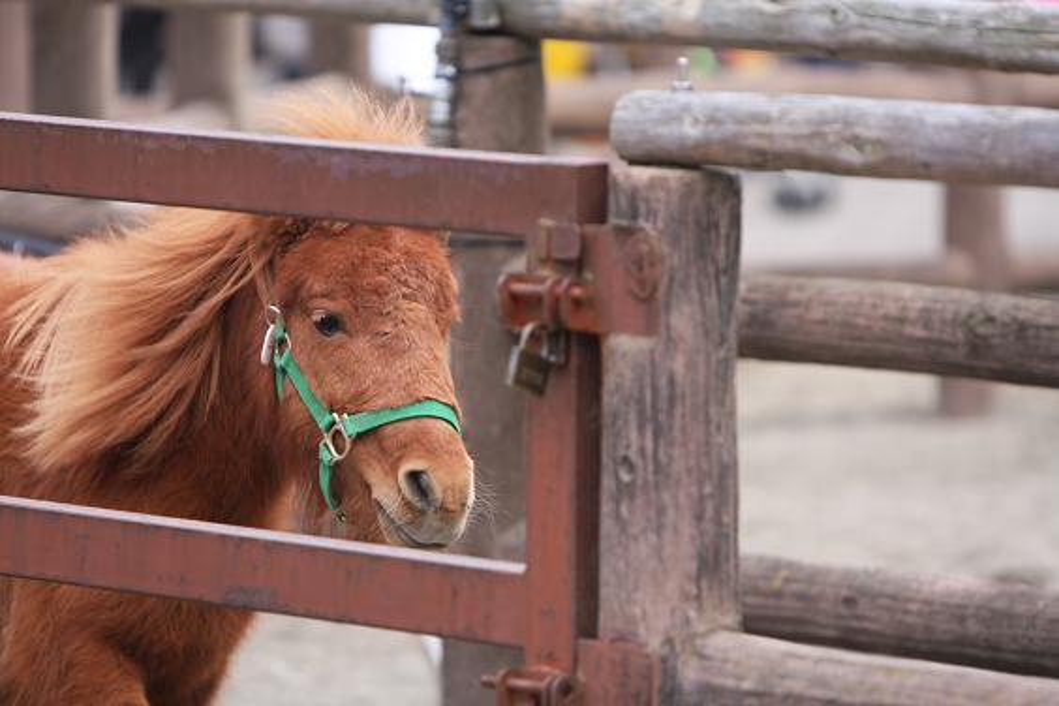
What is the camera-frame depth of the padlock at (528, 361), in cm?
494.1
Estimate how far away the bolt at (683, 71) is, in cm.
627.0
